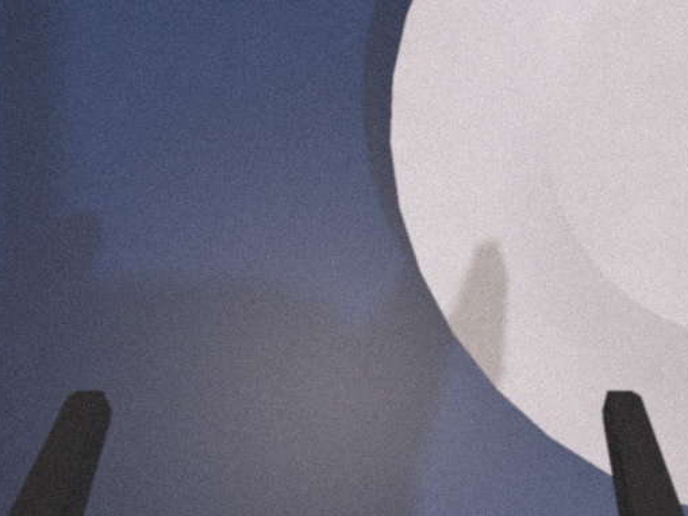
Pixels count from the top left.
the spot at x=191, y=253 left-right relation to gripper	Left
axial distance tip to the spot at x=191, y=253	56 millimeters
